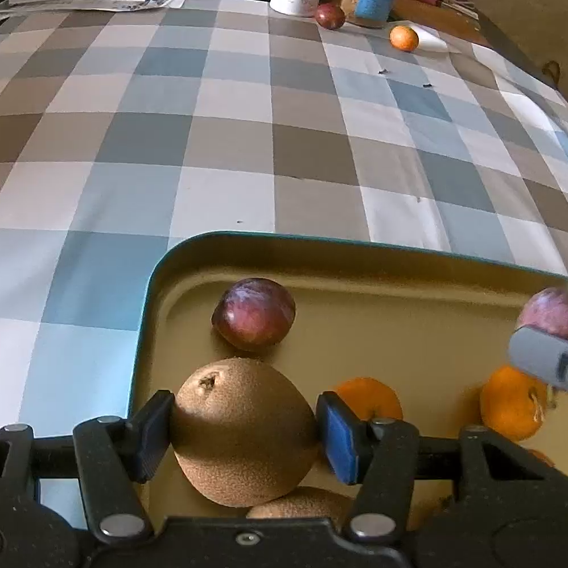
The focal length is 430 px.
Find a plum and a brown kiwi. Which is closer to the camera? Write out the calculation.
Plum: pixel (256, 311), depth ≈ 19.8 cm
Brown kiwi: pixel (244, 437), depth ≈ 12.6 cm
Comparison: 12.6 < 19.8
Closer: brown kiwi
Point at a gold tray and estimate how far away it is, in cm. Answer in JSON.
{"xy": [418, 321], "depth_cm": 24.3}
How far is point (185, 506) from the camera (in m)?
0.172
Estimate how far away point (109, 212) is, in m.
0.259
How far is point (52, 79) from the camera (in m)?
0.337
